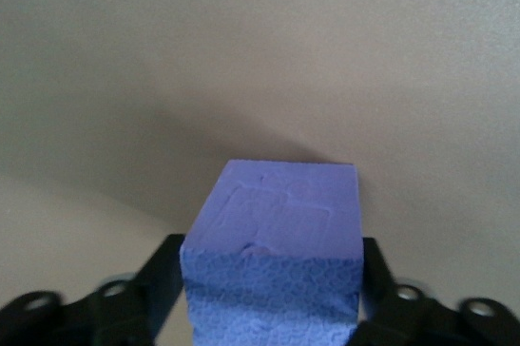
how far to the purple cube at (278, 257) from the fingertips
5.5 cm
